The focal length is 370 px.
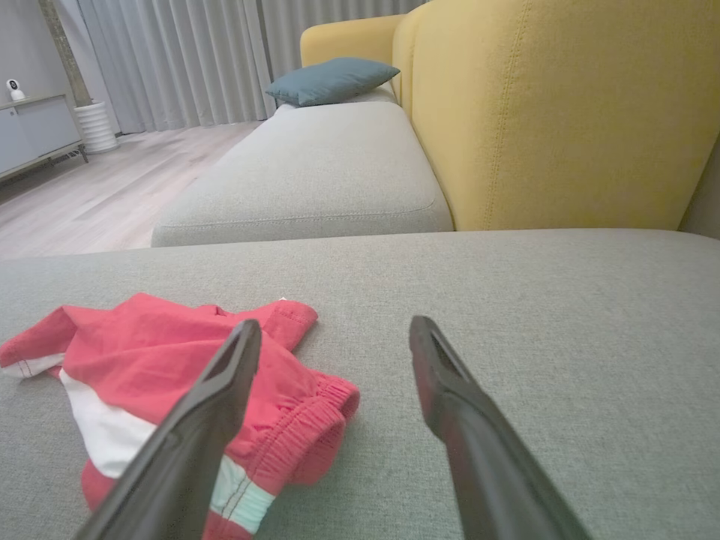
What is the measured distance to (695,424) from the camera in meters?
0.22

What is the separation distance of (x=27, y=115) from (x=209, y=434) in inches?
125.35

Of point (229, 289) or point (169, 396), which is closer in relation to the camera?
point (169, 396)

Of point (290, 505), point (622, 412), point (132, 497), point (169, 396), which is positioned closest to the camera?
point (132, 497)

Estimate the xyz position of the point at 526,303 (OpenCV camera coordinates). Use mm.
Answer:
(140, 29, 321)

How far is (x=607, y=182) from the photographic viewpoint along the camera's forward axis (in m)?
0.53

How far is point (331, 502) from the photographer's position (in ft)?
0.61

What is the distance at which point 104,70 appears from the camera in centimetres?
342.6

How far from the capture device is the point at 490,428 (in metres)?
0.07

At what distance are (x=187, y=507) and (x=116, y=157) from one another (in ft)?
11.40

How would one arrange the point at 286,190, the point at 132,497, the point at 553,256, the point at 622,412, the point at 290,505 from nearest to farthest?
the point at 132,497 → the point at 290,505 → the point at 622,412 → the point at 553,256 → the point at 286,190

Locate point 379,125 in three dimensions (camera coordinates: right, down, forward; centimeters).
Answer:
(5.5, -41.7, 111.2)

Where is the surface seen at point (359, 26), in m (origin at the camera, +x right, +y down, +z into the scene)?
(-0.008, -1.624, 2.579)

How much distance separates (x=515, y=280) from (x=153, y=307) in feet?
0.99

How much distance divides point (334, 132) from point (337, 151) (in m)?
0.22

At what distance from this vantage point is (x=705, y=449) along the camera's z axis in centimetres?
20.5

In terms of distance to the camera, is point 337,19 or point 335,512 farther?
point 337,19

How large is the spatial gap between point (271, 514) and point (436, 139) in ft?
2.73

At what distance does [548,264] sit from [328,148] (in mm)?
648

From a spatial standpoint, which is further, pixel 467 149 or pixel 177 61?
pixel 177 61

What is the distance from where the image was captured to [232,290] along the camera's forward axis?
1.174ft

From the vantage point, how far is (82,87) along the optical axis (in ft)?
9.43

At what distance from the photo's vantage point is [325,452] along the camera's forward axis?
0.17 m
